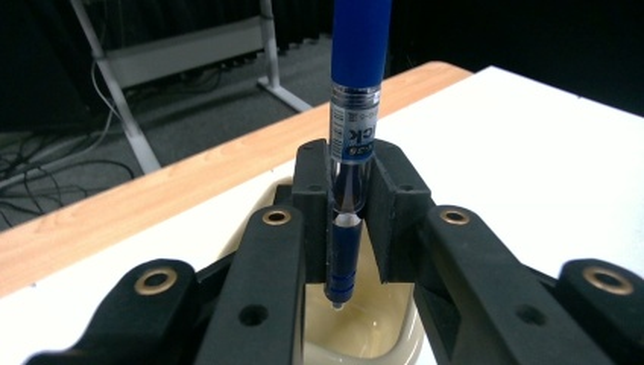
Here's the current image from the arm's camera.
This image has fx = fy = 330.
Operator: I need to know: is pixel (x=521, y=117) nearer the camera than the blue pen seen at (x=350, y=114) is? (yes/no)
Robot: No
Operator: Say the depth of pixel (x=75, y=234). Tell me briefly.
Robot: I'd estimate 29.2 centimeters.
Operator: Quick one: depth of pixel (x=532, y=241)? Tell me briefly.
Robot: Roughly 25.9 centimeters from the viewpoint.
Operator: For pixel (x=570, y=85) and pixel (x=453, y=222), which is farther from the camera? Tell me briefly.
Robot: Pixel (x=570, y=85) is further away.
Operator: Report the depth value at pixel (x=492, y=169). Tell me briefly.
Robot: That's 32.5 centimeters.
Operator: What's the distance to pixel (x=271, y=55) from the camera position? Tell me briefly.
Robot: That's 168.4 centimeters.
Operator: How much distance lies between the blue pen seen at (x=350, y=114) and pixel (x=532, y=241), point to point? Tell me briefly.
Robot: Close to 25.4 centimeters.
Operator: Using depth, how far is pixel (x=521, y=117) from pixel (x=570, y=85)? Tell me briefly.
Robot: Around 54.5 centimeters, point to point.
